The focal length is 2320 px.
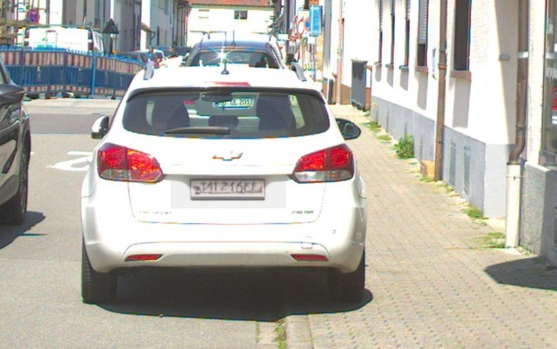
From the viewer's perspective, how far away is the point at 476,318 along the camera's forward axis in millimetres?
13886

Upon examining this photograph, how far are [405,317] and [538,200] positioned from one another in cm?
514

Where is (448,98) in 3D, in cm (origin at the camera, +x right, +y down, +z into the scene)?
(217, -96, 2966)

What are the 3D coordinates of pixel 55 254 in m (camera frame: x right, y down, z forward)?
(-1.69, 0.60, 17.64)

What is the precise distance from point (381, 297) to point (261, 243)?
1.38m

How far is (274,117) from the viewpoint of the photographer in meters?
15.6

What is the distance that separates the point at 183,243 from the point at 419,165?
54.6ft

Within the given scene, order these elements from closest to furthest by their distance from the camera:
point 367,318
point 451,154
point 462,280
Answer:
point 367,318 → point 462,280 → point 451,154

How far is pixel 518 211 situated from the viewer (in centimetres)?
2243

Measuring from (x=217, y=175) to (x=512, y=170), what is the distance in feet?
29.2

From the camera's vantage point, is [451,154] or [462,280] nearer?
[462,280]

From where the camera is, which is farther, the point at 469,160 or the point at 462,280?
the point at 469,160

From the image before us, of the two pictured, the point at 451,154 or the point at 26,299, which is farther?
the point at 451,154

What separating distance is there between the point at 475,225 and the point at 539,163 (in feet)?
7.32

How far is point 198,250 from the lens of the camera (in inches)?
542

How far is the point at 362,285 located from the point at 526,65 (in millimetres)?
8212

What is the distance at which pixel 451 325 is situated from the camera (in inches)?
538

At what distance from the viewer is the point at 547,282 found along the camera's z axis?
1575cm

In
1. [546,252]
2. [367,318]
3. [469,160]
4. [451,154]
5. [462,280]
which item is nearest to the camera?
[367,318]

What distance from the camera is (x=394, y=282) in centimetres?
1618

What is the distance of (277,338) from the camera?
1350cm

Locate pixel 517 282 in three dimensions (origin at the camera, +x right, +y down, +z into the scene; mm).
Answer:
(1621, 729, 15741)

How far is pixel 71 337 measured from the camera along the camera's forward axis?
1302 centimetres
